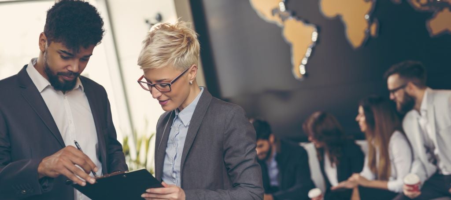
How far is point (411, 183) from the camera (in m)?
3.646
